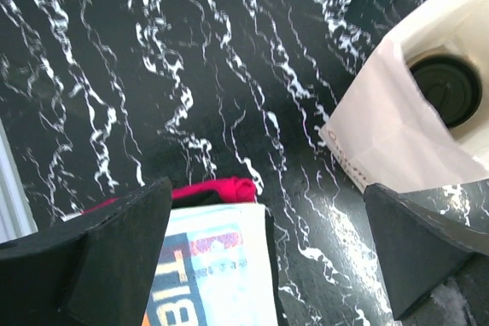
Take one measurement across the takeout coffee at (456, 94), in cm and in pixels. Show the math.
True size ≈ 8.1 cm
Edge pixels: (431, 56), (471, 116)
Size in pixels = √((471 - 431)² + (116 - 56)²) = 72 px
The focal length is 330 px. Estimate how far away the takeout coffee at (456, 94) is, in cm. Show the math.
Depth = focal length × true size / size in pixels = 330 × 8.1 / 72 = 37.1 cm
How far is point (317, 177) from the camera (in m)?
0.46
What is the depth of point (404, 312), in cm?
10.8
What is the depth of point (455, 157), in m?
0.21
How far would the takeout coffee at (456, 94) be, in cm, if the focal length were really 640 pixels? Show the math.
Depth = focal length × true size / size in pixels = 640 × 8.1 / 72 = 72.0 cm
